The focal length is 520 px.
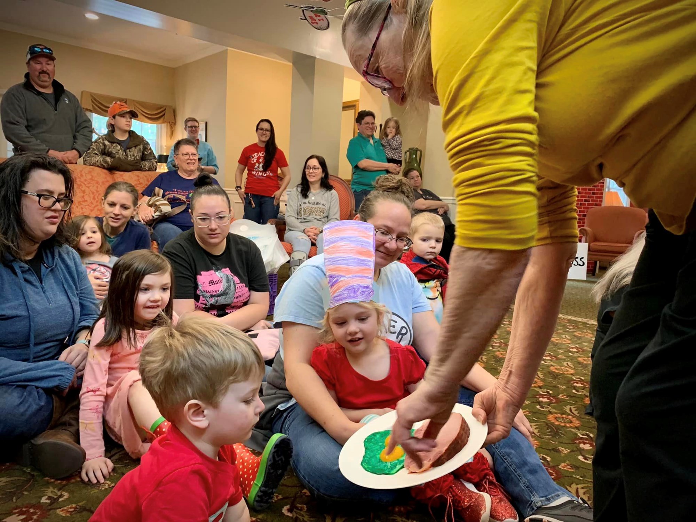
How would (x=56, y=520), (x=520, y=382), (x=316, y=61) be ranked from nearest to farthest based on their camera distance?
(x=520, y=382)
(x=56, y=520)
(x=316, y=61)

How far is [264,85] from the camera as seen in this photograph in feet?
32.1

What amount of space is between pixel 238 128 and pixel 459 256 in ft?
31.1

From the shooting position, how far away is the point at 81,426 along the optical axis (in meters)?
1.68

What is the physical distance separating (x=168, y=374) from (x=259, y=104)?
30.6ft

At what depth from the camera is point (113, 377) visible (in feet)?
6.02

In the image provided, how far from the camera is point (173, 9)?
5570 mm

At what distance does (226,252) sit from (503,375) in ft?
6.03

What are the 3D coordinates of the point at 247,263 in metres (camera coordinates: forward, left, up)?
(2.66, 0.51, -0.01)

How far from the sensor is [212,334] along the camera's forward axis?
1.11m

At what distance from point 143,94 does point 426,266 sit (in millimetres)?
10252

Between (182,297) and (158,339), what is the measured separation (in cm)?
127

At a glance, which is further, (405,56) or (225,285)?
(225,285)

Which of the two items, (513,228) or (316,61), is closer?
(513,228)

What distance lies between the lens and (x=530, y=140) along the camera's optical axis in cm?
59

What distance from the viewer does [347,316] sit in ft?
4.97

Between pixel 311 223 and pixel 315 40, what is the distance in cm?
309

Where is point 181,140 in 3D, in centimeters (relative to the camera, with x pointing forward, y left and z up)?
(434, 139, 101)

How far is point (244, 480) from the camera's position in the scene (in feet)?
4.86

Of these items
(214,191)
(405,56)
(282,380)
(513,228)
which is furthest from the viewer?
(214,191)

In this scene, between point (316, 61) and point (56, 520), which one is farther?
point (316, 61)

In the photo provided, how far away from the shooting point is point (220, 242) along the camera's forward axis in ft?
8.30

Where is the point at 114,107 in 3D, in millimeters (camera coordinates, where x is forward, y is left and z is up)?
(4734, 2131, 1400)
